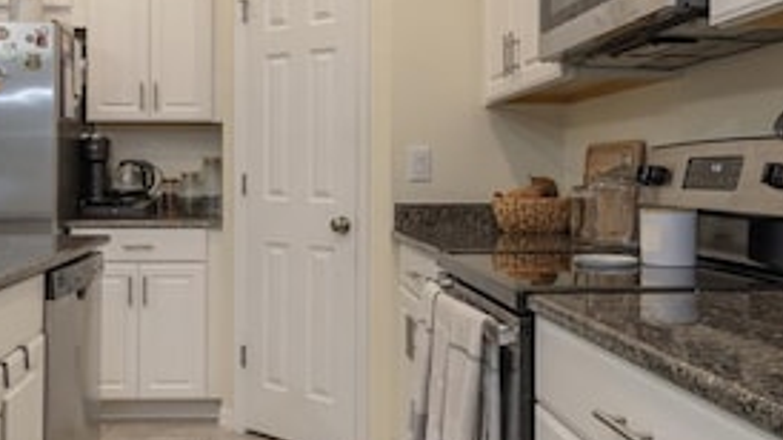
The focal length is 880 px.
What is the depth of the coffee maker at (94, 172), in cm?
418.0
